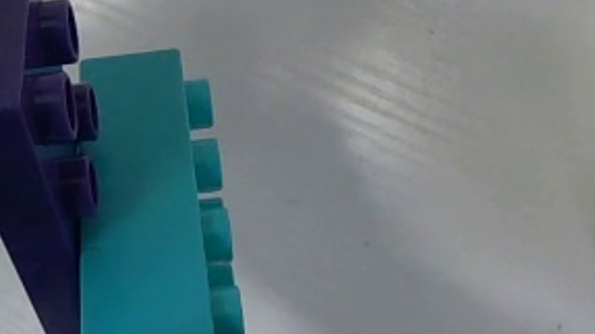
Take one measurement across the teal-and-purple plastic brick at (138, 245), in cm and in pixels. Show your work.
Actual span ≈ 2.4 cm
Opposite edges: (82, 253), (230, 234)
Span in pixels = √((230 − 82)² + (253 − 234)²) = 149 px
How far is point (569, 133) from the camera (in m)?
0.222
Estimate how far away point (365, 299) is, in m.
0.244
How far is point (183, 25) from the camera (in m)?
0.249
